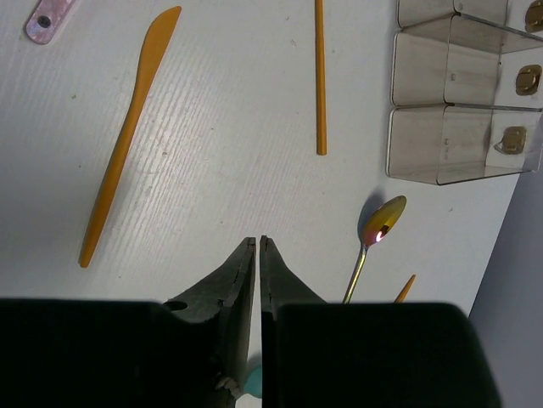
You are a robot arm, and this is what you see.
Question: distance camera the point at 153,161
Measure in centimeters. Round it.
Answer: 24 cm

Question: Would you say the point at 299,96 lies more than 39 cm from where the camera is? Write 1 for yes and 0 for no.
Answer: 0

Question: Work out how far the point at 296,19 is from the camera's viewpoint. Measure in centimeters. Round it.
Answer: 28 cm

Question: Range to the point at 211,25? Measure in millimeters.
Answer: 242 mm

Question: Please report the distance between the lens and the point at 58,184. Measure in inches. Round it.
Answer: 8 in

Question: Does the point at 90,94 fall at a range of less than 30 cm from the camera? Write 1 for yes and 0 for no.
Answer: 1

